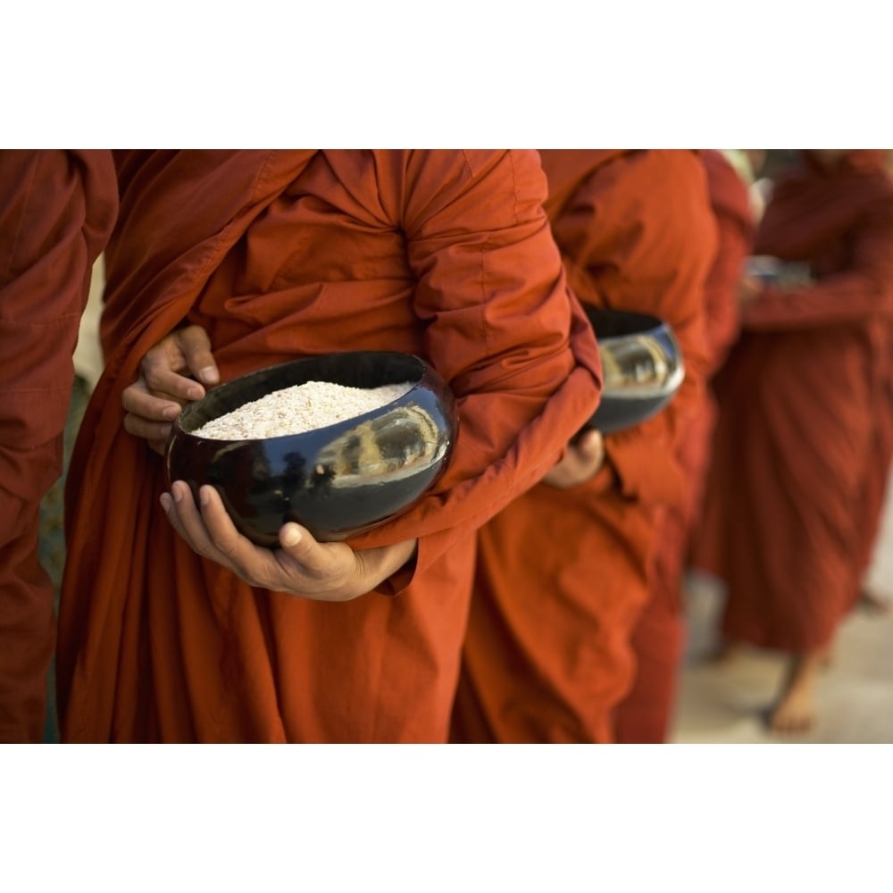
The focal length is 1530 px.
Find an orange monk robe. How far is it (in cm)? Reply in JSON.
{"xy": [281, 307], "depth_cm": 133.9}
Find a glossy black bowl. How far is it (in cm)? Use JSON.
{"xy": [329, 455], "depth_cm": 116.7}
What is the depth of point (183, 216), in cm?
131.6
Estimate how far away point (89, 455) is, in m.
1.366
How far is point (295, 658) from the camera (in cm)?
138.7
